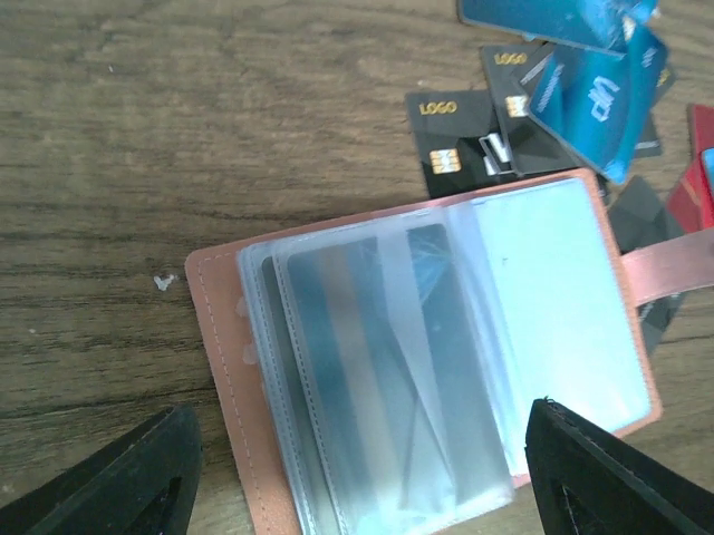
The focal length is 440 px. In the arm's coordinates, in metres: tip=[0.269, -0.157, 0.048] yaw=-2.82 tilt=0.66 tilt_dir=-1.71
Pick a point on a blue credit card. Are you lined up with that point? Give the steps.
Blue credit card: at (594, 97)
Going straight down, the gripper lands at: (331, 410)
Offset right in the picture ≈ 0.119 m
Offset up in the picture ≈ 0.120 m
Picture right, in the arm's axes = (cos(yaw), sin(yaw)) = (cos(-2.82), sin(-2.82)) = (-0.949, -0.316)
Picture up, in the arm's axes = (-sin(yaw), cos(yaw)) = (0.316, -0.949)
Move = offset right × picture right + offset up × picture up = 0.119 × (-0.949, -0.316) + 0.120 × (0.316, -0.949) = (-0.075, -0.151) m
Target = tip + move = (0.269, -0.157) + (-0.075, -0.151) = (0.194, -0.308) m
Distance to move = √((-0.075)² + (-0.151)²) = 0.169 m
Lined up (within 0.02 m)? 0.169 ≥ 0.02, so no
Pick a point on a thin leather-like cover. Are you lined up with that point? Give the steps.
Thin leather-like cover: at (212, 273)
Going straight down, the gripper lands at: (331, 410)
Offset right in the picture ≈ -0.033 m
Offset up in the picture ≈ 0.038 m
Picture right, in the arm's axes = (cos(yaw), sin(yaw)) = (cos(-2.82), sin(-2.82)) = (-0.949, -0.316)
Picture up, in the arm's axes = (-sin(yaw), cos(yaw)) = (0.316, -0.949)
Move = offset right × picture right + offset up × picture up = -0.033 × (-0.949, -0.316) + 0.038 × (0.316, -0.949) = (0.043, -0.026) m
Target = tip + move = (0.269, -0.157) + (0.043, -0.026) = (0.312, -0.183) m
Distance to move = √(0.043² + (-0.026)²) = 0.050 m
Lined up (within 0.02 m)? 0.050 ≥ 0.02, so no
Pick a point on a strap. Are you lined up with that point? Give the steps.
Strap: at (673, 266)
Going straight down, the gripper lands at: (331, 410)
Offset right in the picture ≈ 0.139 m
Offset up in the picture ≈ 0.045 m
Picture right, in the arm's axes = (cos(yaw), sin(yaw)) = (cos(-2.82), sin(-2.82)) = (-0.949, -0.316)
Picture up, in the arm's axes = (-sin(yaw), cos(yaw)) = (0.316, -0.949)
Move = offset right × picture right + offset up × picture up = 0.139 × (-0.949, -0.316) + 0.045 × (0.316, -0.949) = (-0.118, -0.087) m
Target = tip + move = (0.269, -0.157) + (-0.118, -0.087) = (0.151, -0.244) m
Distance to move = √((-0.118)² + (-0.087)²) = 0.147 m
Lined up (within 0.02 m)? 0.147 ≥ 0.02, so no
